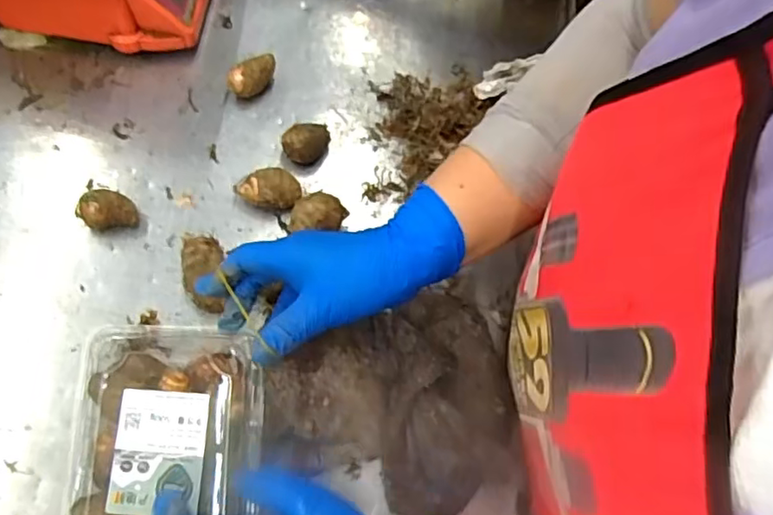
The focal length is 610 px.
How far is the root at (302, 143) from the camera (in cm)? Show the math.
Opposite edges: (280, 141), (330, 141)
Physical span ≈ 4.5 cm
Apparent span = 330 − 280 = 50 px
Depth = focal length × physical span ÷ apparent span = 610 × 4.5 ÷ 50 = 54.9 cm
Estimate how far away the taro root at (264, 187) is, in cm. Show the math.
Opposite edges: (234, 190), (302, 190)
Physical span ≈ 6.0 cm
Apparent span = 302 − 234 = 68 px
Depth = focal length × physical span ÷ apparent span = 610 × 6.0 ÷ 68 = 53.8 cm
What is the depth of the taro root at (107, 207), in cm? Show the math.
Opposite edges: (75, 211), (139, 211)
Physical span ≈ 5.6 cm
Apparent span = 139 − 75 = 64 px
Depth = focal length × physical span ÷ apparent span = 610 × 5.6 ÷ 64 = 53.4 cm
